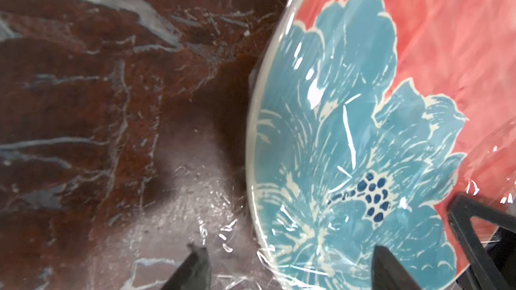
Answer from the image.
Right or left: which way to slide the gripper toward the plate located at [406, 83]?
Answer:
right
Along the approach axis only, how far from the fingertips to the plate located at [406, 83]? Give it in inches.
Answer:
about 3.2 inches
